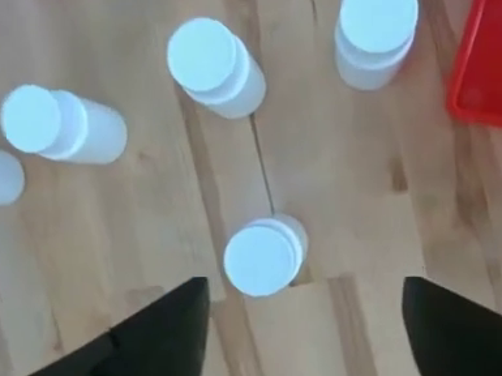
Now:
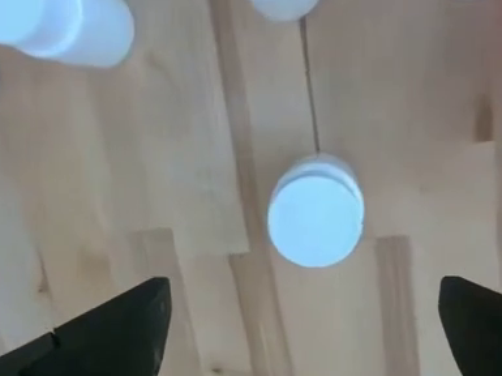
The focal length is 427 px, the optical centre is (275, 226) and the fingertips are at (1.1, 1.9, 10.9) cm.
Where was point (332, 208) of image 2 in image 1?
[270, 249]
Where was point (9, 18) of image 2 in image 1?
[36, 133]
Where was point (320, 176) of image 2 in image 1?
[260, 226]
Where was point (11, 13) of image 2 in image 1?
[38, 128]
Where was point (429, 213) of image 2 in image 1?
[367, 254]
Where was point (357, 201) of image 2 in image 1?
[292, 243]
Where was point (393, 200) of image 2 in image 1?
[336, 245]
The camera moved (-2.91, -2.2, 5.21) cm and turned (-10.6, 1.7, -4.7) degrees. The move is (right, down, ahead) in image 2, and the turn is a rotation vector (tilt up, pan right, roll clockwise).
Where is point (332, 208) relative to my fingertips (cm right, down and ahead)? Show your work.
In image 1: (270, 249)
Lens distortion: small
With the camera's turn undone = (270, 249) rotated by (10.6, -1.7, 4.7) degrees = (259, 169)
Disparity in x = 259 - 332 = -73 px
Pixels from centre = 259 - 275 = -16 px
Depth = (focal length * move right - pixels from centre * move ahead) / disparity = (427 * (-2.91) - (-16) * 5.21) / (-73) = (-1242.57 - (-83.36)) / (-73) = -1159.21 / (-73) = 15.9 cm
Right of the camera = (x - centre x) * depth / focal length = (332 - 275) * 15.9 / 427 = 2.1 cm
Down from the camera = (y - centre y) * depth / focal length = (208 - 226) * 15.9 / 427 = -0.7 cm
From the fingertips = (right, down, depth) - fingertips = (2.1, -0.7, 15.9) - (1.1, 1.9, 10.9) = (1.0, -2.6, 5.0) cm
Between the fingers? no
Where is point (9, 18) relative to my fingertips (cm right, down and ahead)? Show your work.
In image 1: (36, 133)
Lens distortion: small
With the camera's turn undone = (36, 133) rotated by (10.6, -1.7, 4.7) degrees = (15, 21)
Disparity in x = 15 - 9 = 6 px, too small to triangulate
Depth by eye ~ 15.6 cm
Right of the camera ~ -9.9 cm
Down from the camera ~ -7.7 cm
From the fingertips = (right, down, depth) - fingertips = (-9.9, -7.7, 15.6) - (1.1, 1.9, 10.9) = (-11.0, -9.6, 4.7) cm
Between the fingers? no
